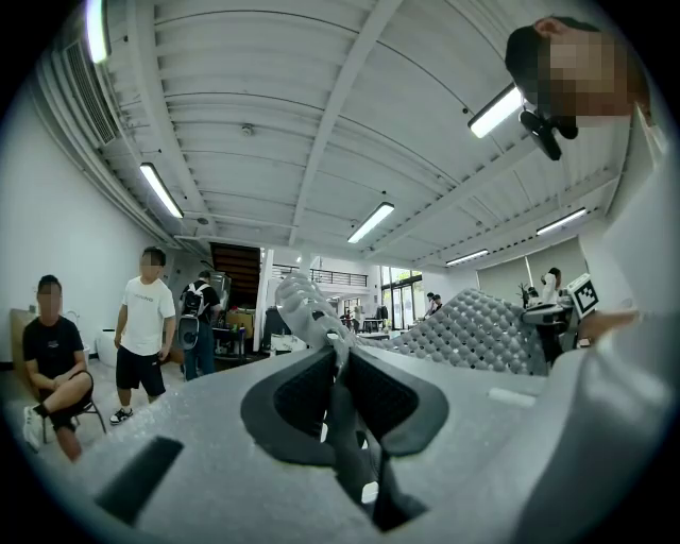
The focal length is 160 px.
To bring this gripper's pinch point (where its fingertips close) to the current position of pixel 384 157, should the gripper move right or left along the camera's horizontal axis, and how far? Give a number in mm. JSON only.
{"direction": "right", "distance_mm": 496}

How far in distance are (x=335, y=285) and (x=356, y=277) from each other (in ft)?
2.540

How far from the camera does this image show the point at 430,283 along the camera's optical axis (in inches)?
200.15

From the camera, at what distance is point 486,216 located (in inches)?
98.59

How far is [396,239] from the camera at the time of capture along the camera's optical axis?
3161mm

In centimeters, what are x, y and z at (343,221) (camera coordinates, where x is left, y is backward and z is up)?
(-5.3, -295.0, 87.1)

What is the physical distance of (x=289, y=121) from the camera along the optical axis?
118.9cm

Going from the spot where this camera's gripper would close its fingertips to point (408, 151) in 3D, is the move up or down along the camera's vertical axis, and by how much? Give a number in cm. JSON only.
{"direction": "up", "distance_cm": 137.5}

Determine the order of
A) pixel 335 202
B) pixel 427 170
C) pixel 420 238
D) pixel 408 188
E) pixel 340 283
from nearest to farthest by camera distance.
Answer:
1. pixel 427 170
2. pixel 408 188
3. pixel 335 202
4. pixel 420 238
5. pixel 340 283

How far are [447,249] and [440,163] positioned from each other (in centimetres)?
307.4

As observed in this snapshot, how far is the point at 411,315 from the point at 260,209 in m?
5.229

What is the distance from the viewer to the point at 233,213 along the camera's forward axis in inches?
99.32

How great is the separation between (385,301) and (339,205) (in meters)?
4.052

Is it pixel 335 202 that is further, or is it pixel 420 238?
pixel 420 238

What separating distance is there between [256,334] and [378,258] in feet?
11.529

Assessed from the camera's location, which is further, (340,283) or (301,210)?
(340,283)

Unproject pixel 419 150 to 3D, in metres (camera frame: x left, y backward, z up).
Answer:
(-0.889, -1.478, 1.336)

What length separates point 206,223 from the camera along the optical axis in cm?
210.6

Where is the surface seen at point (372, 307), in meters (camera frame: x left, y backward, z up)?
(-1.062, -5.263, -1.348)

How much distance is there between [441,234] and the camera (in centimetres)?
332.0

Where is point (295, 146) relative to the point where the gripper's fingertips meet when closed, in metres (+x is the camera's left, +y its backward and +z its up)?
(0.496, -1.356, 1.376)

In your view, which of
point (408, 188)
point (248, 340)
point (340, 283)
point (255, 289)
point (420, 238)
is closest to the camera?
point (408, 188)

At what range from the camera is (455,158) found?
149.4 centimetres

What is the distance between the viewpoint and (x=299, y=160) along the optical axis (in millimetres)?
1664

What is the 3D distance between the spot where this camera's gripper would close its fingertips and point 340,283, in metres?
5.412

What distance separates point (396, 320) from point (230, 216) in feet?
18.115

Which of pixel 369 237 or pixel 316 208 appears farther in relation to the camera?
pixel 369 237
